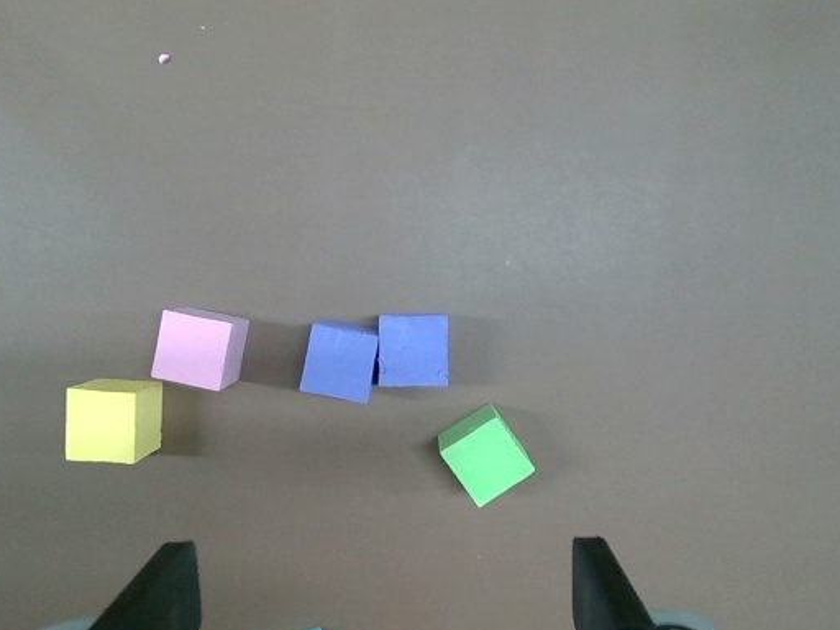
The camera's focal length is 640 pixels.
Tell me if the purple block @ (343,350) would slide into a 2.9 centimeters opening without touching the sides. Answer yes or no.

No.

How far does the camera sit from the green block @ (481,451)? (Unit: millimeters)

Roughly 545 millimeters.

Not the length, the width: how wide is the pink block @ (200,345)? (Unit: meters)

The pink block @ (200,345): about 0.073 meters.

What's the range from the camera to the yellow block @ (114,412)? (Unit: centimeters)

Its depth is about 53.9 centimeters.

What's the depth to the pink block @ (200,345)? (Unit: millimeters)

About 533 millimeters from the camera.

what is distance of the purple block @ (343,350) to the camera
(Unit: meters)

The purple block @ (343,350) sits about 0.537 meters away.

